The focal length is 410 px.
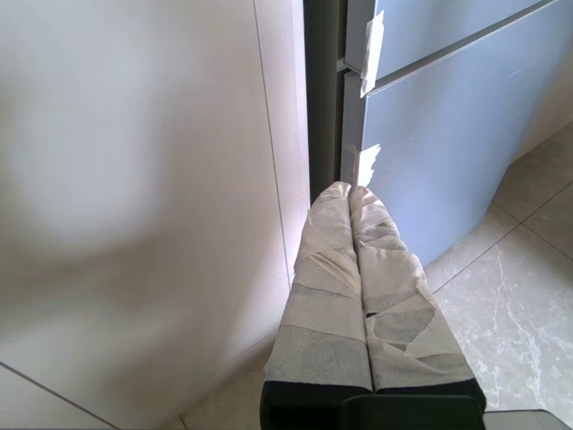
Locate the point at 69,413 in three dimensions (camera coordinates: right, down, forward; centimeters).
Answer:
(-37.7, 34.7, 72.9)

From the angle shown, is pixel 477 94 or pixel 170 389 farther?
pixel 170 389

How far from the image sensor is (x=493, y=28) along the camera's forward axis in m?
0.619

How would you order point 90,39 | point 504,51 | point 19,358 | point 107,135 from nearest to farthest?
point 90,39 < point 107,135 < point 19,358 < point 504,51

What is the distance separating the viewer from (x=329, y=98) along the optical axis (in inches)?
23.21

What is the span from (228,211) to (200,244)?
0.223 ft

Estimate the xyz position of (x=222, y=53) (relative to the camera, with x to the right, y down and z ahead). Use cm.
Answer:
(-7.0, -17.8, 45.7)

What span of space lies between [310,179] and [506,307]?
795mm

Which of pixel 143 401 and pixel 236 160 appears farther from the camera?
pixel 143 401

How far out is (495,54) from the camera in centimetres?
66.0

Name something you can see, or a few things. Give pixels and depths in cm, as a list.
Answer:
- tiled floor (567, 273): 120.2 cm

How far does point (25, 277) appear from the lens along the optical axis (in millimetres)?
493

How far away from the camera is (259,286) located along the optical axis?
2.788 feet

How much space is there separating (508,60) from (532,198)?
2.830 ft

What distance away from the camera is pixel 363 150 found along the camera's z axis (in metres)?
0.601

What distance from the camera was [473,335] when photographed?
1.109 metres

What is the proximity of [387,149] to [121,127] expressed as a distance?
1.280 feet

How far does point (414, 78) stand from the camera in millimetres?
567
